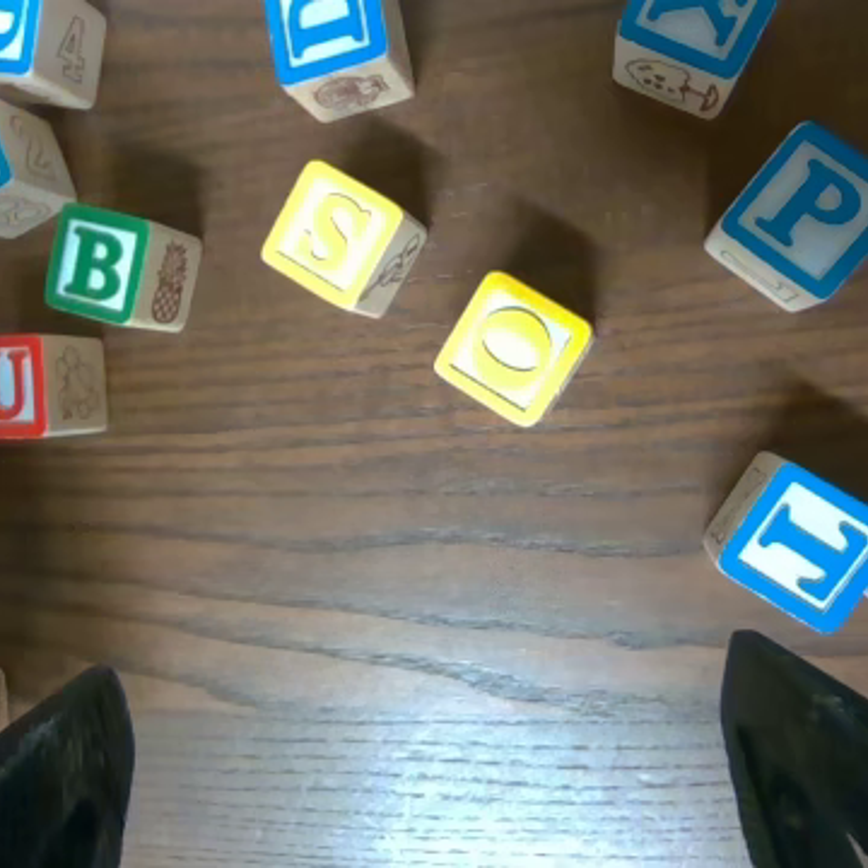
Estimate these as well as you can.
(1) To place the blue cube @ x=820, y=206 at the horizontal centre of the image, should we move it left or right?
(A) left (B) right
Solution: A
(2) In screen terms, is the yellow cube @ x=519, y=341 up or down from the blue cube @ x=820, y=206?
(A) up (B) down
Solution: B
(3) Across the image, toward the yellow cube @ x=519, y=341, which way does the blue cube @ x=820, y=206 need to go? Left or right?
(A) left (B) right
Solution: A
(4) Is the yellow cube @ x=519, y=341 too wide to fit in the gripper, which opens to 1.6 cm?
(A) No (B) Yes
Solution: B
